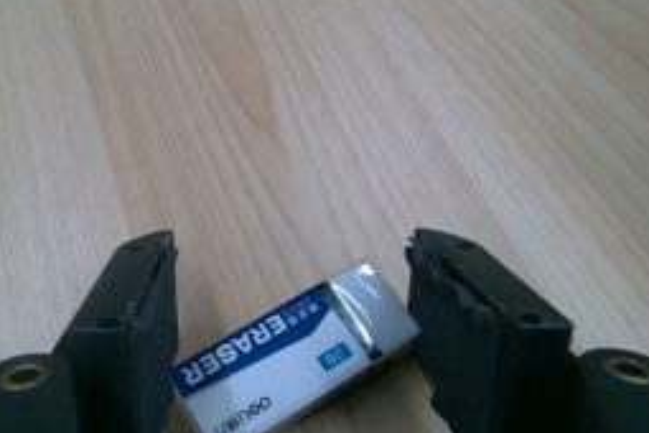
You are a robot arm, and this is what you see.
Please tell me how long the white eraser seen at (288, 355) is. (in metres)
0.040 m

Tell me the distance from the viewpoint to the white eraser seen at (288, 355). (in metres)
0.096 m

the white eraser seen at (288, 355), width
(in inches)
0.7 in

